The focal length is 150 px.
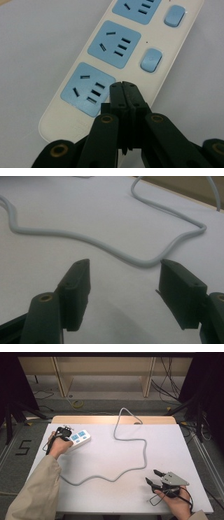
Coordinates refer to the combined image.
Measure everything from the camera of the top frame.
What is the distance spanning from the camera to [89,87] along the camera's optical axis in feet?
0.38

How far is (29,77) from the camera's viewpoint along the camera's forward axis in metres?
0.16

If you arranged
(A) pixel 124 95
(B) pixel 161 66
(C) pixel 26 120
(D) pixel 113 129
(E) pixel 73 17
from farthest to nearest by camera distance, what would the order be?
(E) pixel 73 17, (C) pixel 26 120, (B) pixel 161 66, (A) pixel 124 95, (D) pixel 113 129

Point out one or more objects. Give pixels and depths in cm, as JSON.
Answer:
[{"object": "power strip", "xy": [115, 52], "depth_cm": 12.1}]

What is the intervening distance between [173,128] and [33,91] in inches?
5.58

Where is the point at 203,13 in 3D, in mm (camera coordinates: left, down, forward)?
(-91, -70, 151)

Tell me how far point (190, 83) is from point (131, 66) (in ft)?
0.20

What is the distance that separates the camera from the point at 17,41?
17.4cm

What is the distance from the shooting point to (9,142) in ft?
0.48

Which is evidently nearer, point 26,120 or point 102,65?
point 102,65

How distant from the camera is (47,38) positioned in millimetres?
169

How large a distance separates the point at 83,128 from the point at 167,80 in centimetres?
8.6

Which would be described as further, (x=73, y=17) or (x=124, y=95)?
(x=73, y=17)

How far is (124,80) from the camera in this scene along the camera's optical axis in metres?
0.12

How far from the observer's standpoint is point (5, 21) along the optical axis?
184 millimetres

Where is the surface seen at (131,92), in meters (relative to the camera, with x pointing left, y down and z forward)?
(-0.011, 0.005, 0.086)

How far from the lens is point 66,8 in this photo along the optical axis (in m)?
0.18

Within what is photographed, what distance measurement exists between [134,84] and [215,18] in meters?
0.11
